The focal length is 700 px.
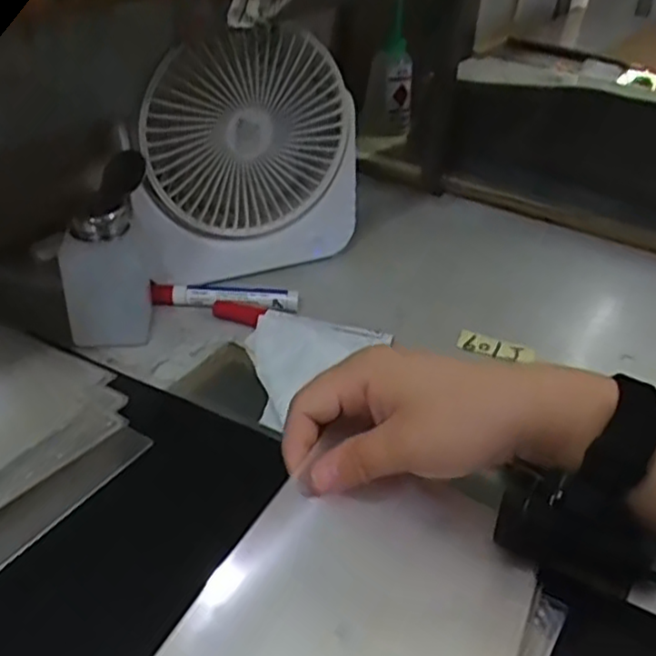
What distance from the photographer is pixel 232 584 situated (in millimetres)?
313

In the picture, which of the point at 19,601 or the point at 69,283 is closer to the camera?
the point at 69,283

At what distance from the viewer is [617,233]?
0.71 metres

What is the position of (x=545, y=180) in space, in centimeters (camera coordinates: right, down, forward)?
(24.8, -16.9, 79.9)

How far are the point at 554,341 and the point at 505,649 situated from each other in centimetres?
28.0

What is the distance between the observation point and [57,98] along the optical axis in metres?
0.60

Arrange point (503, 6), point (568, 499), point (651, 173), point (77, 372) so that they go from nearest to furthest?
point (568, 499), point (77, 372), point (651, 173), point (503, 6)

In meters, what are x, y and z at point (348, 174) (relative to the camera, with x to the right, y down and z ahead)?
(0.017, -0.129, 0.593)

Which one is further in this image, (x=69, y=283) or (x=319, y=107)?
(x=319, y=107)

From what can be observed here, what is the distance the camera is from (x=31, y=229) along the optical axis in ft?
2.12

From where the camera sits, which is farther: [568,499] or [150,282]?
[150,282]

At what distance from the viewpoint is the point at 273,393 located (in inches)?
17.94

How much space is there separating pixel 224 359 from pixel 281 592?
0.712 feet

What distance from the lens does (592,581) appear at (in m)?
0.35

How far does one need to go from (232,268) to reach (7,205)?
0.712 feet

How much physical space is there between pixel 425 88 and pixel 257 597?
587 millimetres

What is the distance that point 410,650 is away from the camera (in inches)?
12.34

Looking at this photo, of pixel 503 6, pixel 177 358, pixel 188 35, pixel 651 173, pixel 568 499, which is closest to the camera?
pixel 568 499

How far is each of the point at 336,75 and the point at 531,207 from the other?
0.30 meters

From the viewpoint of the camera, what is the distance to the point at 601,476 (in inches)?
13.08

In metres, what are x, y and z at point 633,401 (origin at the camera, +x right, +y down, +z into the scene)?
(0.146, 0.035, 0.333)

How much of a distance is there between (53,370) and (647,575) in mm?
364

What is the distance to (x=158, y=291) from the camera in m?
0.56
